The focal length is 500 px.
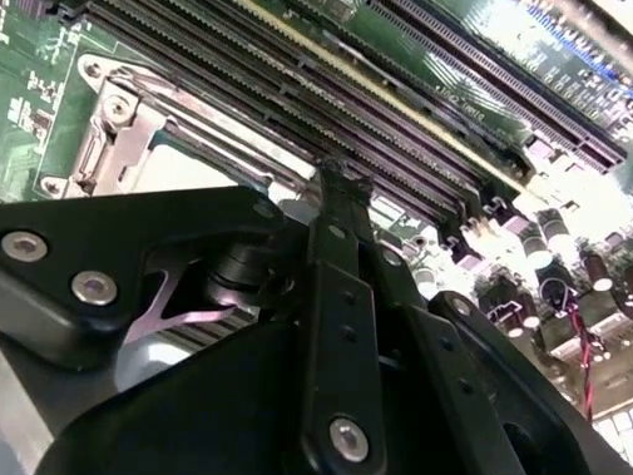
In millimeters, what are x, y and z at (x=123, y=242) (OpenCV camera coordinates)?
(-32, 1, 82)

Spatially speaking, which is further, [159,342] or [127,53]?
[159,342]

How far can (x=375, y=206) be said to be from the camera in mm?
176

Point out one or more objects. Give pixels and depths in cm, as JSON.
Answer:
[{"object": "cover", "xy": [129, 137], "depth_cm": 15.9}]

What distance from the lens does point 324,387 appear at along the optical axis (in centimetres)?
6.9

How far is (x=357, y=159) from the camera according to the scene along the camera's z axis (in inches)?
6.40

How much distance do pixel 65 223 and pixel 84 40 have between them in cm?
9.3

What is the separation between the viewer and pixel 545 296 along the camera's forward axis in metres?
0.180

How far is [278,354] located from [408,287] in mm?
45

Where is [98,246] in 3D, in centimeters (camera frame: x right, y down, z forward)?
(-3.5, 0.1, 7.9)

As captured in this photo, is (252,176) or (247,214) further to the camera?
(252,176)

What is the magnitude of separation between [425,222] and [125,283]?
0.126m

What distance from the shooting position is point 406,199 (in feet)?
0.555

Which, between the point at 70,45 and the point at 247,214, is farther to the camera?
the point at 70,45

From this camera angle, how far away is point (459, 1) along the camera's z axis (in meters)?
0.131

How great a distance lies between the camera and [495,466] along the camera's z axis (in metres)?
0.069

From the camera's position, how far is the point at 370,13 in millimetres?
134
